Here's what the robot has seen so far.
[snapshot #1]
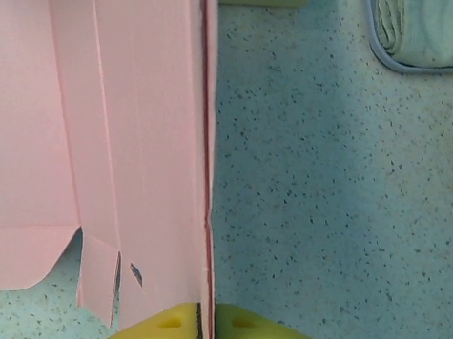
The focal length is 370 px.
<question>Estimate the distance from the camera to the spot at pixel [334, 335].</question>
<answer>I'd estimate 11.3 inches.</answer>
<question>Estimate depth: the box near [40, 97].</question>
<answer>That's 6.7 inches.</answer>
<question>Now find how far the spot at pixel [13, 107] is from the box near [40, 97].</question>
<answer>It's about 0.6 inches.</answer>
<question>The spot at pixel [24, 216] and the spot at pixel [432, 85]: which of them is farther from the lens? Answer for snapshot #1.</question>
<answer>The spot at pixel [432, 85] sits farther back.</answer>
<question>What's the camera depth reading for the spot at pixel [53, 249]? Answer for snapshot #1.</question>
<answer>Maybe 7.3 inches.</answer>
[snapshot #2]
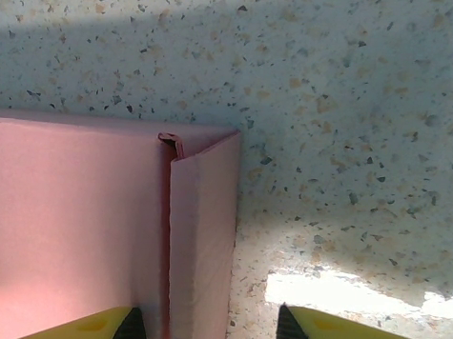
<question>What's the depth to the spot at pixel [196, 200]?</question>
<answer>Looks like 3.0 inches.</answer>
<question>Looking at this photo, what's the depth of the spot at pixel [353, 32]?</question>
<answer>3.8 inches.</answer>
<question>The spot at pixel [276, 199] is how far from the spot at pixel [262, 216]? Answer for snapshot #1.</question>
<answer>Approximately 0.7 inches.</answer>
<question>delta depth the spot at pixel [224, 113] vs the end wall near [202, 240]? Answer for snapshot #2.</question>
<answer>The spot at pixel [224, 113] sits 1.1 inches further back.</answer>
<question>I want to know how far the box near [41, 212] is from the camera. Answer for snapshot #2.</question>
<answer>The box near [41, 212] sits about 3.7 inches away.</answer>
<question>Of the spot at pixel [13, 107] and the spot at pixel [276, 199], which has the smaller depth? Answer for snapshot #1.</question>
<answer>the spot at pixel [13, 107]</answer>
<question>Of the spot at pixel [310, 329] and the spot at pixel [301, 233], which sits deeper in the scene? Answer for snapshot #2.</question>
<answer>The spot at pixel [301, 233] is farther.</answer>
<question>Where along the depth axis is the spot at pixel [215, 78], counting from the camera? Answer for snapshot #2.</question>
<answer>It's about 4.4 inches away.</answer>
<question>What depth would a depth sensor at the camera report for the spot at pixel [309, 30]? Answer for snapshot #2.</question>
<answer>3.9 inches.</answer>
